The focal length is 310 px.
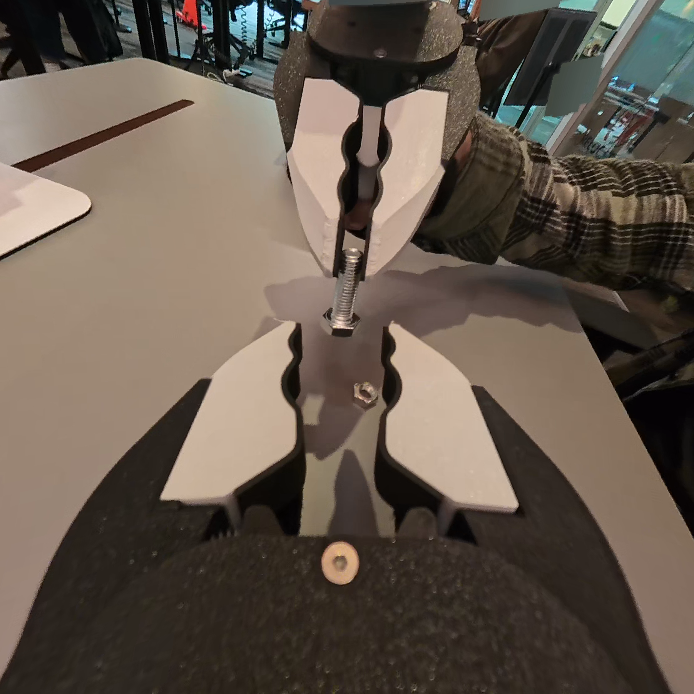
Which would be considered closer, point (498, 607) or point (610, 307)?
point (498, 607)

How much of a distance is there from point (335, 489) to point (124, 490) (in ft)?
0.422

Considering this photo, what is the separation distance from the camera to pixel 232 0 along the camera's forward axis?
121.43 inches

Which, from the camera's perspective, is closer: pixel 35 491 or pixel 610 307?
pixel 35 491

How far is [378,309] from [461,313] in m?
0.089

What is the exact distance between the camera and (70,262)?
232 mm

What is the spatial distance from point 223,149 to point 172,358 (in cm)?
35.6

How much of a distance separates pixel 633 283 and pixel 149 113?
63.3 centimetres

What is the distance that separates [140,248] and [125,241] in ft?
0.051

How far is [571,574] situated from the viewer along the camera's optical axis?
0.053 meters

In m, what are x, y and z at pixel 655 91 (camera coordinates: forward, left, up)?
(2.548, -2.489, 2.067)

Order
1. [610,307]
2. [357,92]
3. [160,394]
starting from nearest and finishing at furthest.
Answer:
[357,92]
[160,394]
[610,307]

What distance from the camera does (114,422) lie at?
16.7 centimetres

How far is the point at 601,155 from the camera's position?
2.960 metres

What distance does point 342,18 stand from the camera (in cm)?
14.6

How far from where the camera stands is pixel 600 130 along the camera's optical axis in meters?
3.022

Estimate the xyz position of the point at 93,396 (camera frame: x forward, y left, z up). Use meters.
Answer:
(0.174, 0.143, -0.028)

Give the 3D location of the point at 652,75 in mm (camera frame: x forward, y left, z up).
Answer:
(2599, -2516, 2234)

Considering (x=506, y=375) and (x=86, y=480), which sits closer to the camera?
(x=86, y=480)

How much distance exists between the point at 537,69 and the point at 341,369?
184.5cm

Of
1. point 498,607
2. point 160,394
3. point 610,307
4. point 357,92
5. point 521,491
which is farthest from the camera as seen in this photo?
point 610,307

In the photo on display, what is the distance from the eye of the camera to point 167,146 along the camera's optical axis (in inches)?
15.23

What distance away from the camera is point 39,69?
165.7 centimetres
